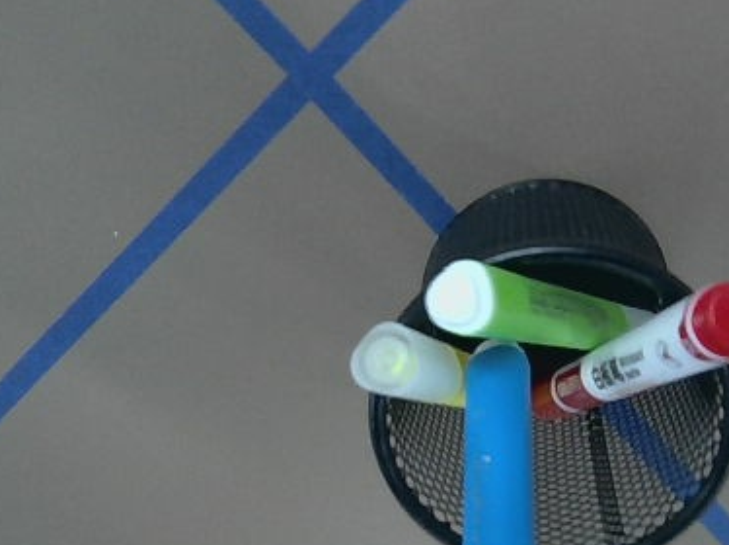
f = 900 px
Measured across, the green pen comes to 1.4 cm.
